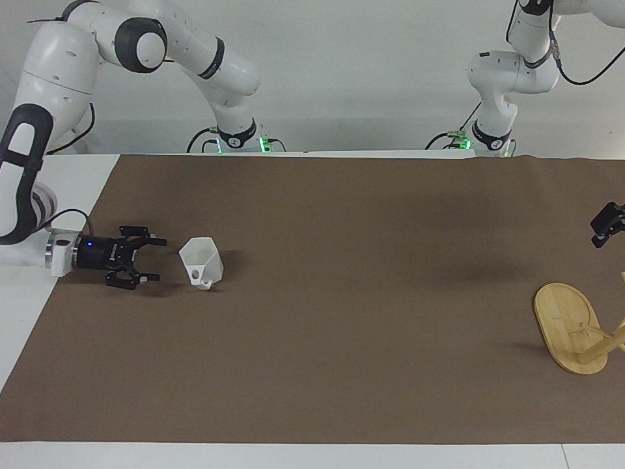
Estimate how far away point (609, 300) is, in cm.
97.2
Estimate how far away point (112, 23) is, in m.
0.765
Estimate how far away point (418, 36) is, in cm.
157.6
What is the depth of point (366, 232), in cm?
107.8
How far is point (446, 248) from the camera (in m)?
1.052
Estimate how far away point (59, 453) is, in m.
0.761
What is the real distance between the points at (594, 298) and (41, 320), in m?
1.297
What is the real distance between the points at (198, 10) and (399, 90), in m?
0.845
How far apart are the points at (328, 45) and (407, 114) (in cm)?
49.6
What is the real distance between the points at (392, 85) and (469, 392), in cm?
134.7
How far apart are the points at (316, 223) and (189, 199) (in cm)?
37.2
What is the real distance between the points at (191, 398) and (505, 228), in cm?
86.0
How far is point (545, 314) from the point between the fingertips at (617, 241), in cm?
26.7
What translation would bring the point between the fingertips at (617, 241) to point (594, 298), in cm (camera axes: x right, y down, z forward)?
10.0, 14.1, 24.5
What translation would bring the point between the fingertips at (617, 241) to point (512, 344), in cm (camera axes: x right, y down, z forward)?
-12.7, 23.3, 17.2
